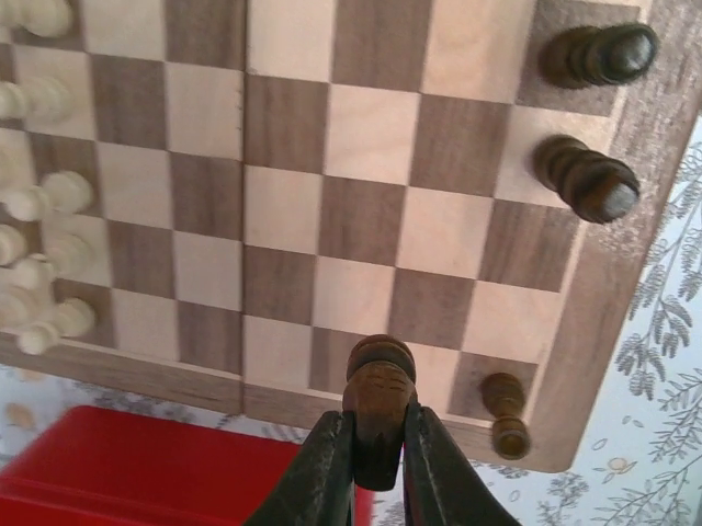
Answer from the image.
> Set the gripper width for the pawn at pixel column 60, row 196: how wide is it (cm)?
1.4 cm
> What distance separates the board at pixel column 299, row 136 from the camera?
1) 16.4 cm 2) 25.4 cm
1) 16.4 cm
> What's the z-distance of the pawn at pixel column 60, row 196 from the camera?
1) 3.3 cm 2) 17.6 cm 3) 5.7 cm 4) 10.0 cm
2) 17.6 cm
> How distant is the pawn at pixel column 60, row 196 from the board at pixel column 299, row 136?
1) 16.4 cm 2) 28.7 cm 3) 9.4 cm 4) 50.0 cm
3) 9.4 cm
